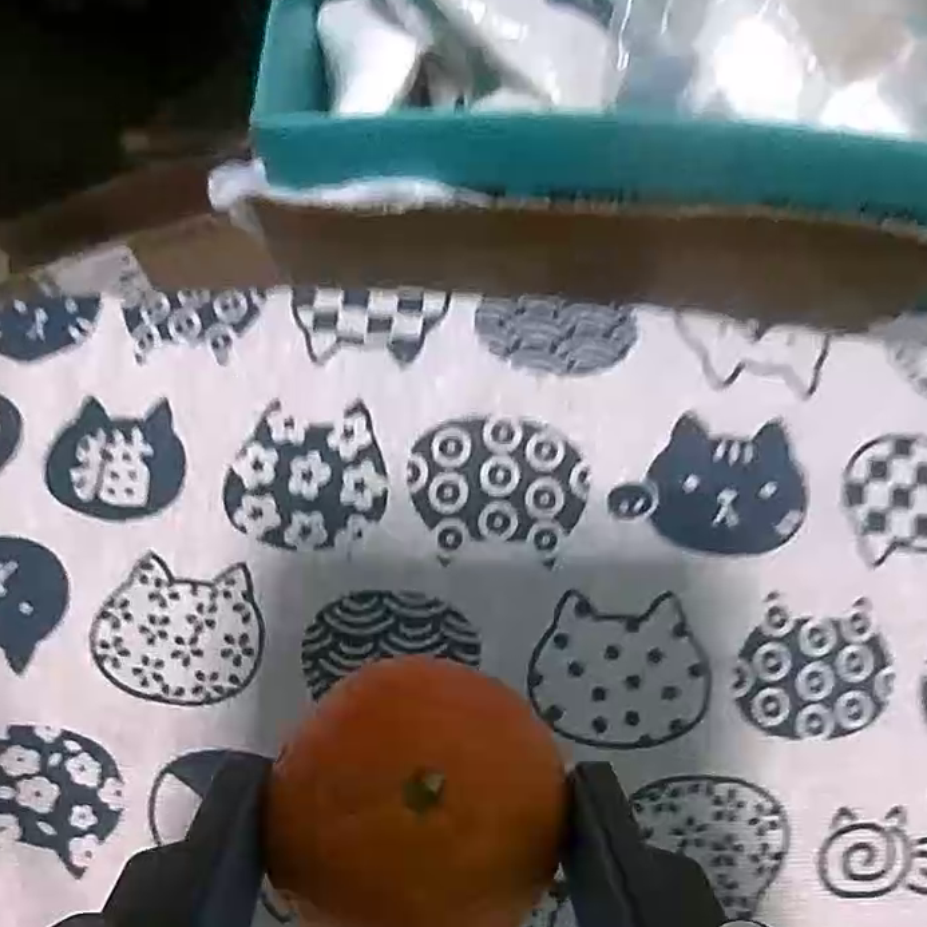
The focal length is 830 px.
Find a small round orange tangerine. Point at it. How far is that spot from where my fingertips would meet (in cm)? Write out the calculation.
Where the fingertips would meet: pixel (418, 805), depth ≈ 12.9 cm
Small round orange tangerine: pixel (418, 831), depth ≈ 9.7 cm
Ahead = object depth − fingertip depth = 9.7 − 12.9 = -3.2 cm
Right of the fingertips ≈ 0.0 cm
Down from the fingertips ≈ -0.6 cm
Distance = √(ahead² + right² + down²) = √((-3.2)² + 0.0² + (-0.6)²) = 3.3 cm
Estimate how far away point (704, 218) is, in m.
0.31
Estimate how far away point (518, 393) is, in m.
0.19
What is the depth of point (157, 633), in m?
0.19
